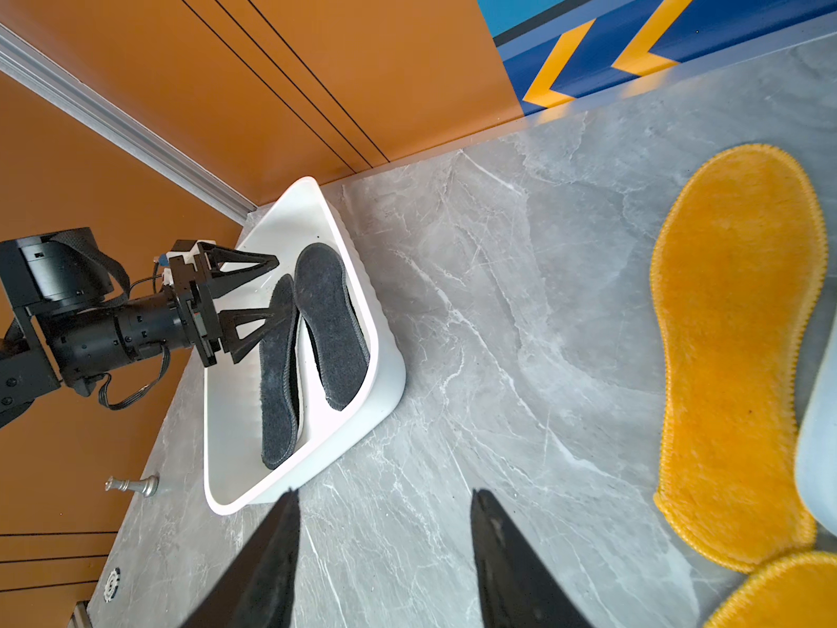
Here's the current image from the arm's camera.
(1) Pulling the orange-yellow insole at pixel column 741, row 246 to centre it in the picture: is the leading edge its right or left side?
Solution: left
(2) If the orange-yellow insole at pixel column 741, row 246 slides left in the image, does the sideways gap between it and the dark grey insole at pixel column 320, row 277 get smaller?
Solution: yes
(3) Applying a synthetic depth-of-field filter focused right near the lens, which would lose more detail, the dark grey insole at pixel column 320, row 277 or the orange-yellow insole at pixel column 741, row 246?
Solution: the dark grey insole
